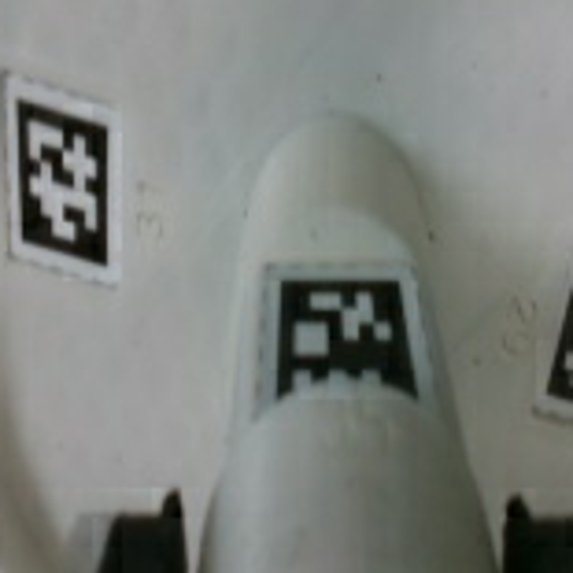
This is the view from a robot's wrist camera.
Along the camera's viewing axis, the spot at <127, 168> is 13.3 centimeters out.
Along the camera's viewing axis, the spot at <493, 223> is 12.9 centimeters out.
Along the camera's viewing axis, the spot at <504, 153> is 12.4 centimeters out.
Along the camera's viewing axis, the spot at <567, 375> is 13.7 centimeters out.
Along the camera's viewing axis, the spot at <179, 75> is 12.6 centimeters out.
